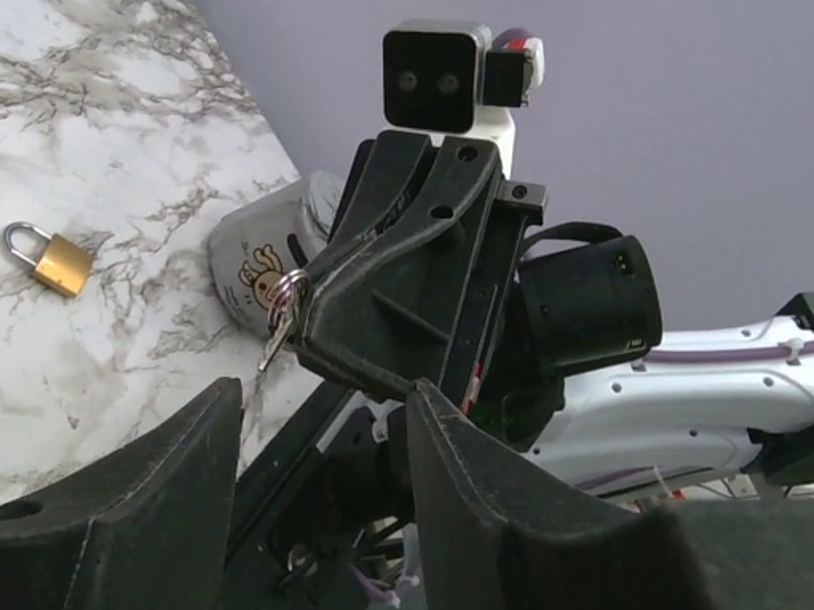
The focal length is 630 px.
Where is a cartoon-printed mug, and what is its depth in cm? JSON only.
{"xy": [275, 235], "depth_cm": 49.2}
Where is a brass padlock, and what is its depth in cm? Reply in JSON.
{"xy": [63, 267], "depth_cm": 41.6}
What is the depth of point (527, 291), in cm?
30.0
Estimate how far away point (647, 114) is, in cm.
60.4
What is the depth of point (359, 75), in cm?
69.1
